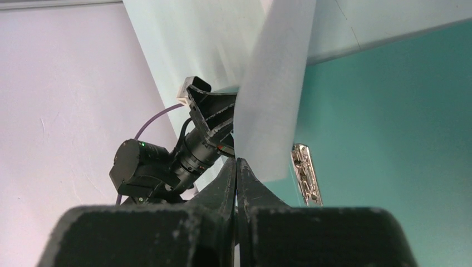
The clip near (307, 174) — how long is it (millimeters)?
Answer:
98mm
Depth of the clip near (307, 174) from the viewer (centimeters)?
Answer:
37cm
